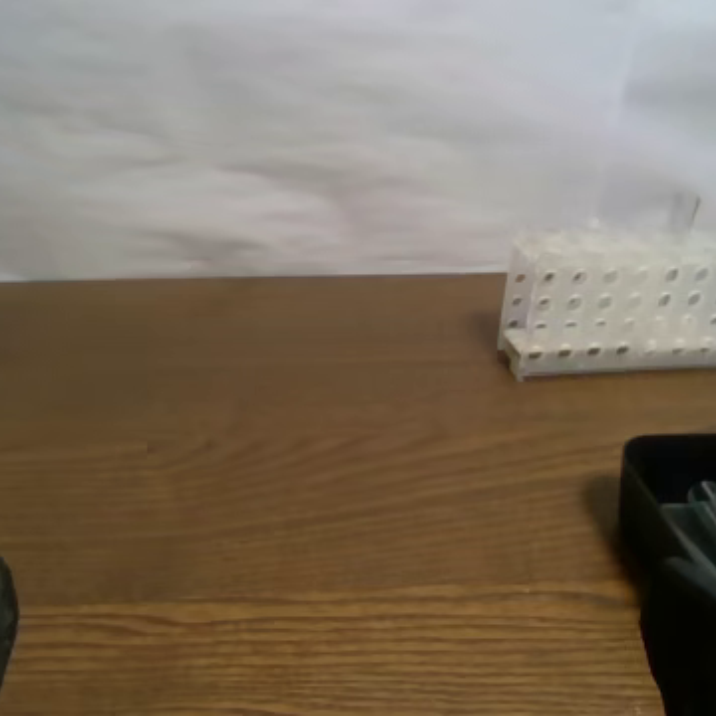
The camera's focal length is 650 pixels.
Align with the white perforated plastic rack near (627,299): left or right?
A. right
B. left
A. right
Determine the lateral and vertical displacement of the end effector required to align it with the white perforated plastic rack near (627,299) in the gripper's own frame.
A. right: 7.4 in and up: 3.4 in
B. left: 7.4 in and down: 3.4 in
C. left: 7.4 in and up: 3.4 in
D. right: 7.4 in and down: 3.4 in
D. right: 7.4 in and down: 3.4 in
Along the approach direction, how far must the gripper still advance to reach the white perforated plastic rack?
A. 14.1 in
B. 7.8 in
A. 14.1 in
